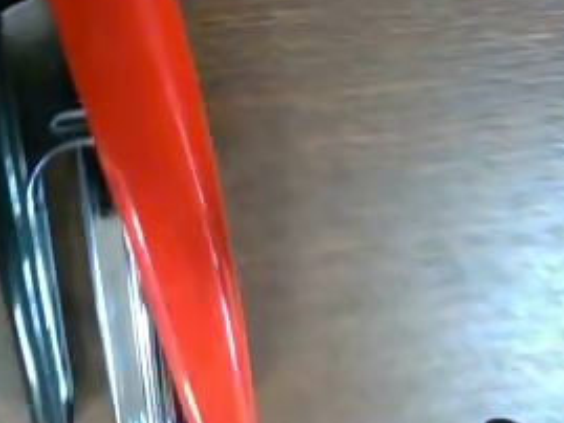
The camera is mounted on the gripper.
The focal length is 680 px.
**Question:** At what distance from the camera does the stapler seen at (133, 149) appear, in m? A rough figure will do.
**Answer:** ~0.09 metres

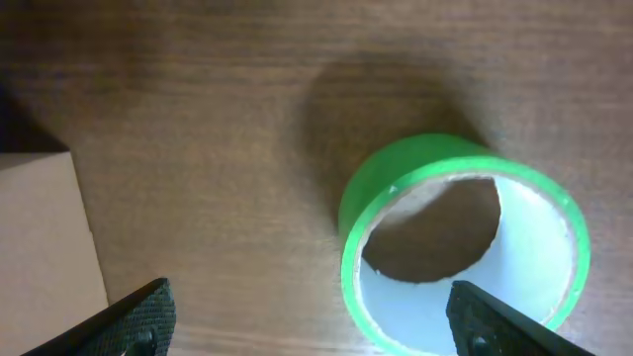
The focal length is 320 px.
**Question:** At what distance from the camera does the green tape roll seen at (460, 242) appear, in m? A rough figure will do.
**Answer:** ~0.17 metres

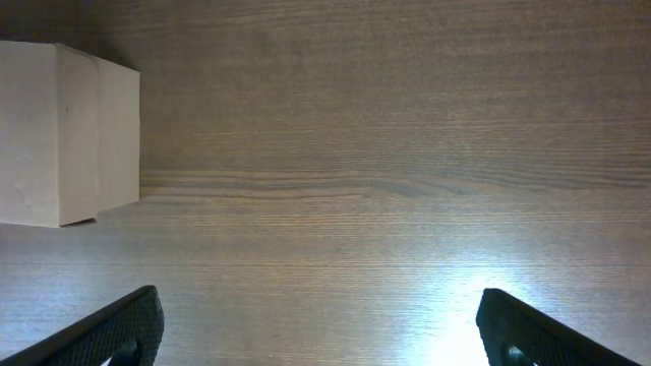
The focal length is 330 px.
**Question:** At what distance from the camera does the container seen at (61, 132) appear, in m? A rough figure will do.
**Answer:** ~0.25 metres

